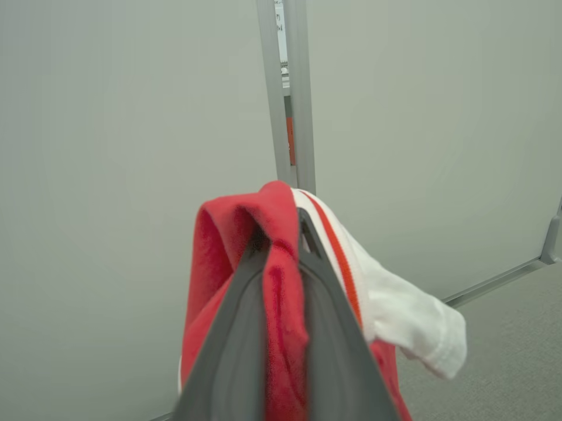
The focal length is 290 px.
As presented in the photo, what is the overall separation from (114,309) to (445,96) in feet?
2.696

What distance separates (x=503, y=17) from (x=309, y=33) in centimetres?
46.4

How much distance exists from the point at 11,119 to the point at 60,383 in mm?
521

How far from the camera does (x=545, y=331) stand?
0.464 metres

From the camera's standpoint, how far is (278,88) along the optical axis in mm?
504

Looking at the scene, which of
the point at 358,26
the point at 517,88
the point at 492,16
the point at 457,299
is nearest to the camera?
the point at 358,26

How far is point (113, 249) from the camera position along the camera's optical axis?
50.7 centimetres

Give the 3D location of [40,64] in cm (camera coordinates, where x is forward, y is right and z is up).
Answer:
(38.3, -34.5, 21.0)

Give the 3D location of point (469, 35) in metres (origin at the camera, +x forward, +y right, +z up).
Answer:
(0.588, 0.403, 0.374)

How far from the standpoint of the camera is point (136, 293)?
0.551 metres

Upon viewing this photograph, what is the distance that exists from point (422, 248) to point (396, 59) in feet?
1.553

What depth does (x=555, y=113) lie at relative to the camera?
754mm

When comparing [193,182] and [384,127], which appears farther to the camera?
[384,127]

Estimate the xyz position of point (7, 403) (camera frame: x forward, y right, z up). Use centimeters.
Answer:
(54.0, -55.0, -39.1)

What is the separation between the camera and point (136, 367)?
0.608 m

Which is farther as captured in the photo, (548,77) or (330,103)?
(548,77)

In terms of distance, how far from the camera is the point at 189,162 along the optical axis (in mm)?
498

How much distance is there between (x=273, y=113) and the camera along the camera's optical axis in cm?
51.7

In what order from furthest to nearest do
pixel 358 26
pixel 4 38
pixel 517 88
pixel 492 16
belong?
pixel 517 88 > pixel 492 16 > pixel 358 26 > pixel 4 38

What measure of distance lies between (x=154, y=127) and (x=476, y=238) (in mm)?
881

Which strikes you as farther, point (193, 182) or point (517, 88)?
point (517, 88)

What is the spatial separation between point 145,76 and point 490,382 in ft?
2.217

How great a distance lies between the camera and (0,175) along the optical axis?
0.411m
